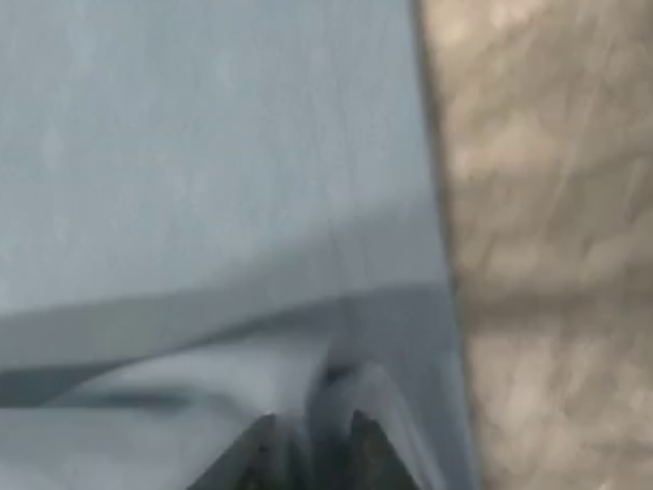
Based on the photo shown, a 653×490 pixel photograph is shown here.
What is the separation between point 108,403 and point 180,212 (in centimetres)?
5.4

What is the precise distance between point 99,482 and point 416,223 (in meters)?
0.106

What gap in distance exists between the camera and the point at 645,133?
6.47 inches

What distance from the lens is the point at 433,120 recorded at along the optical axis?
0.570 ft

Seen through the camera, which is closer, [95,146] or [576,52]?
[576,52]

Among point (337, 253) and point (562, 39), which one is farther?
point (337, 253)

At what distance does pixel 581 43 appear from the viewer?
0.163 metres

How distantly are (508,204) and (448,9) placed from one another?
4.0 centimetres

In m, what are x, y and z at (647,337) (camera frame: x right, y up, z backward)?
(0.068, -0.019, -0.175)

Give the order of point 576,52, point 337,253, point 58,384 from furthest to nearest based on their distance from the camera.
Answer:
point 58,384
point 337,253
point 576,52

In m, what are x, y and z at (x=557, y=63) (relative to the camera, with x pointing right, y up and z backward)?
(0.044, 0.035, -0.165)

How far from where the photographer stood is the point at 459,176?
0.575 ft

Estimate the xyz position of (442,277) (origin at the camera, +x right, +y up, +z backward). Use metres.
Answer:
(0.025, -0.007, -0.181)

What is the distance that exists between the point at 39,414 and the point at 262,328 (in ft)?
0.221

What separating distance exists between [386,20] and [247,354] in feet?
0.260

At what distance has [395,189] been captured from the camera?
17.9 centimetres

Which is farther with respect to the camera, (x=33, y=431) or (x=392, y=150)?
(x=33, y=431)

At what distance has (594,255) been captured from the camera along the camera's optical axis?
0.173 metres

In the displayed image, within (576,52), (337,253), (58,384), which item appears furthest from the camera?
(58,384)

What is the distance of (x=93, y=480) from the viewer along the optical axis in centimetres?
21.2

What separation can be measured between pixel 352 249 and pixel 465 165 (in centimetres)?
3.0

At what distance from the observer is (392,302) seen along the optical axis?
0.185 m

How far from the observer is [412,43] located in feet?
0.560
